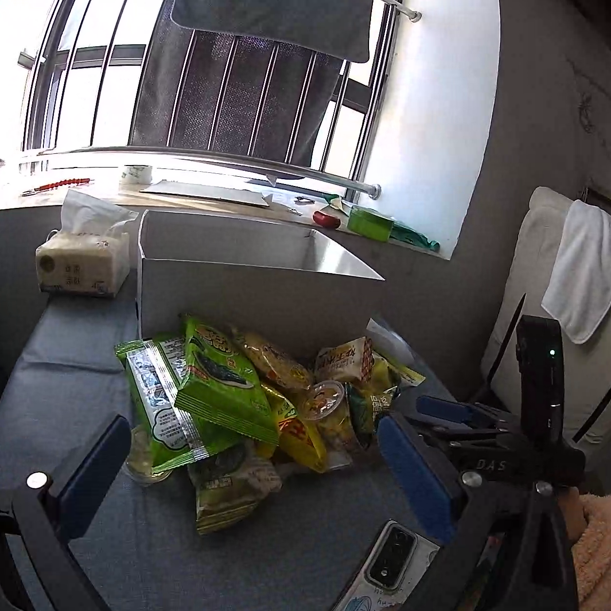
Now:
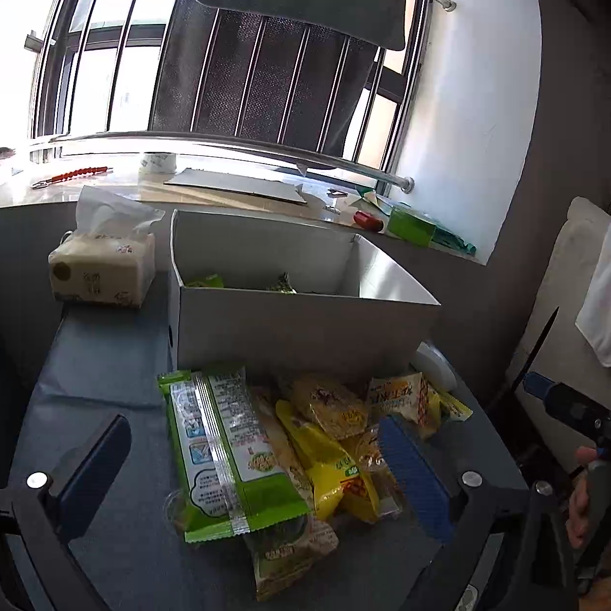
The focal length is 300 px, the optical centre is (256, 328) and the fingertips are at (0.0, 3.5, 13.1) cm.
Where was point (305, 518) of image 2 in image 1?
[244, 451]
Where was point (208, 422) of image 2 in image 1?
[163, 373]
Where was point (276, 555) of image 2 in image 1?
[214, 485]
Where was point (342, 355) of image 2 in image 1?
[291, 324]
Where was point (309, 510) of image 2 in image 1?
[249, 443]
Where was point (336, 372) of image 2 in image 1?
[290, 344]
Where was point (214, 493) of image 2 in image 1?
[173, 427]
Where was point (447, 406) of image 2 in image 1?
[396, 372]
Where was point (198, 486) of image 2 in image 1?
[159, 423]
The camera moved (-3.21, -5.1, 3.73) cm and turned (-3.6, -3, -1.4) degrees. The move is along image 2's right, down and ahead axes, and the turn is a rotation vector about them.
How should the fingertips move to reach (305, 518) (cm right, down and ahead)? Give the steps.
Match in image 1: (244, 451)
Lens distortion: too large to triangulate
Depth by eye ~ 16.9 cm
Right of the camera ~ 3.3 cm
Down from the camera ~ 12.7 cm
Offset = (right, down, depth) - fingertips = (3.3, 12.7, 16.9) - (0.0, 3.5, 13.1) = (3.3, 9.2, 3.8) cm
Between the fingers? no
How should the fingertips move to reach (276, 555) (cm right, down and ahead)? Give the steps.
Match in image 1: (214, 485)
Lens distortion: too large to triangulate
Depth by eye ~ 14.8 cm
Right of the camera ~ 1.2 cm
Down from the camera ~ 14.2 cm
Offset = (right, down, depth) - fingertips = (1.2, 14.2, 14.8) - (0.0, 3.5, 13.1) = (1.2, 10.7, 1.7) cm
Between the fingers? no
